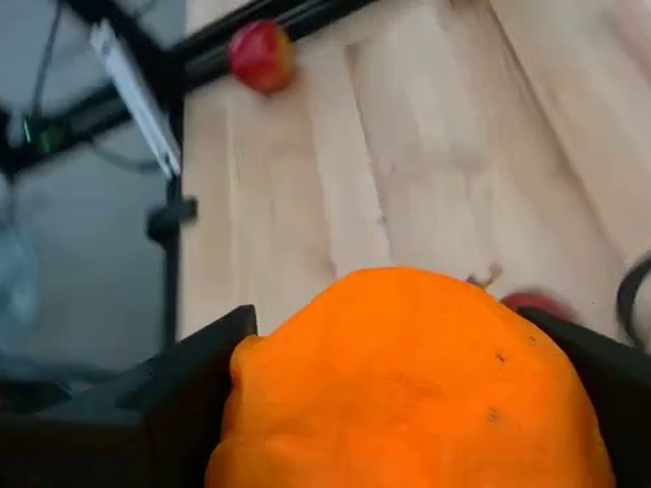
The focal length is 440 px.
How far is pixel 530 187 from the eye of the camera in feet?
0.976

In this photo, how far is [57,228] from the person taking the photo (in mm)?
1989

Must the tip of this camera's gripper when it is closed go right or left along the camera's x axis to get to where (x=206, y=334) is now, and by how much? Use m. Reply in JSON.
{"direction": "left", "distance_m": 0.040}

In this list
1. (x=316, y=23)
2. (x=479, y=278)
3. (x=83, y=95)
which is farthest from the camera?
(x=83, y=95)

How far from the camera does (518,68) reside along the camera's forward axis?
0.339 metres

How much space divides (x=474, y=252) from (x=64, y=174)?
7.508 feet

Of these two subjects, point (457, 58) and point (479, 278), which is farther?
point (457, 58)

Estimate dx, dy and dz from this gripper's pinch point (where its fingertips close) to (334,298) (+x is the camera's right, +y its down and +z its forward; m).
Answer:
(-0.015, -0.009, -0.025)

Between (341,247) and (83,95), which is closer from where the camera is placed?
(341,247)

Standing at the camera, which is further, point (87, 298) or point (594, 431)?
point (87, 298)

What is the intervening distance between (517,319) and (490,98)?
30.7 cm

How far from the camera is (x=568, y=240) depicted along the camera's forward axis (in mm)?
273

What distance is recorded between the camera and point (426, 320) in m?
0.076

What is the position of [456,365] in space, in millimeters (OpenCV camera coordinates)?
(21, 20, 70)

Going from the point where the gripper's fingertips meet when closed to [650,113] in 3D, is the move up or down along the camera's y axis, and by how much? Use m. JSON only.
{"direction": "up", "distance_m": 0.108}

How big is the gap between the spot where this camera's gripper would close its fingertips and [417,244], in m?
0.216

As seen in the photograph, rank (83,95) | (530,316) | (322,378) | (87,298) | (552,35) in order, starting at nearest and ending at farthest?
(322,378) → (530,316) → (552,35) → (83,95) → (87,298)

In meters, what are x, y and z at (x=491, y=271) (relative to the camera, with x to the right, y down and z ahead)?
(0.111, 0.019, 0.286)

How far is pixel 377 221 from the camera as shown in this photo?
33.9cm

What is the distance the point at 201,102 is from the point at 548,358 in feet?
1.610

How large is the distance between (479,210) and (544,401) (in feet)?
0.846

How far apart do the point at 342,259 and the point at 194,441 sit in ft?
0.884

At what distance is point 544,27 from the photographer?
1.127 ft

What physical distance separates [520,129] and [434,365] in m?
0.299

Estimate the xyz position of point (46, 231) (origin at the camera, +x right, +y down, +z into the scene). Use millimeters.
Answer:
(-1236, -57, 2015)

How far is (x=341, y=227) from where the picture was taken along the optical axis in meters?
0.352

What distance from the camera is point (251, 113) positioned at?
1.485 feet
